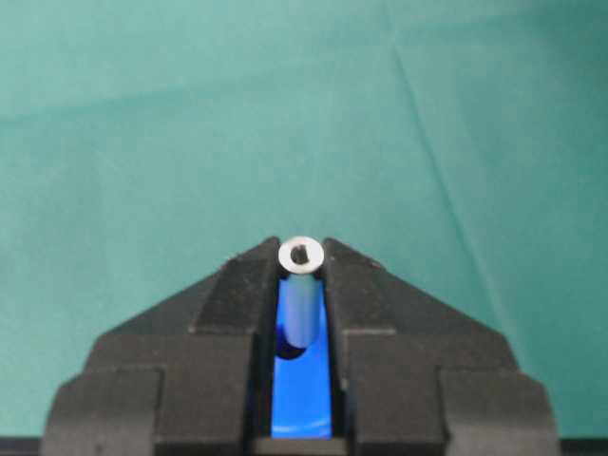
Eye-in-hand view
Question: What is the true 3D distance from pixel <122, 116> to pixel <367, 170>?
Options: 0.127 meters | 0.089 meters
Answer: 0.127 meters

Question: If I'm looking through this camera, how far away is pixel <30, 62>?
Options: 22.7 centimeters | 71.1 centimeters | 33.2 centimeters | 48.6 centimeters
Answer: 33.2 centimeters

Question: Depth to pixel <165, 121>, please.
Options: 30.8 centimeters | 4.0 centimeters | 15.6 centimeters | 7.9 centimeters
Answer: 30.8 centimeters

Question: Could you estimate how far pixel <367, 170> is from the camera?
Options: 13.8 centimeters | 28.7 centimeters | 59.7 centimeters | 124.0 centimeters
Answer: 28.7 centimeters

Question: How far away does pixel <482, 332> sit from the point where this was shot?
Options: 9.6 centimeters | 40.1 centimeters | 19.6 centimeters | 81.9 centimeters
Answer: 9.6 centimeters

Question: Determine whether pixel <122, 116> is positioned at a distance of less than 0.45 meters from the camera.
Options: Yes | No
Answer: Yes

